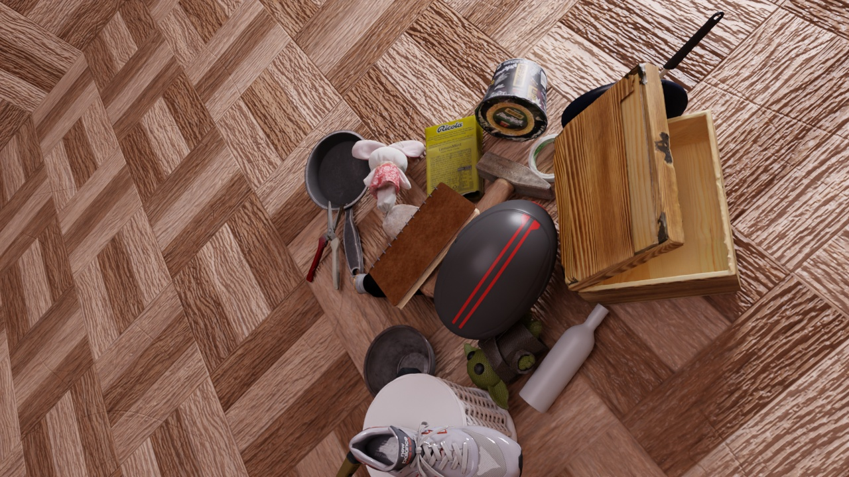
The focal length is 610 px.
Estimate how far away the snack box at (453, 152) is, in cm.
124.5
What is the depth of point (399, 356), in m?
1.092
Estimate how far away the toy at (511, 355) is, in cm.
102.4
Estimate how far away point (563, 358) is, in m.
0.961
